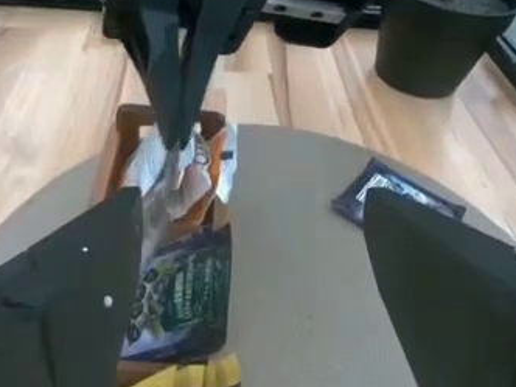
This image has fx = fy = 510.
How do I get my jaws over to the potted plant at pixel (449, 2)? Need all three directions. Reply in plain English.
Travel 19.8 cm to the right, 0.0 cm up and 35.5 cm forward.
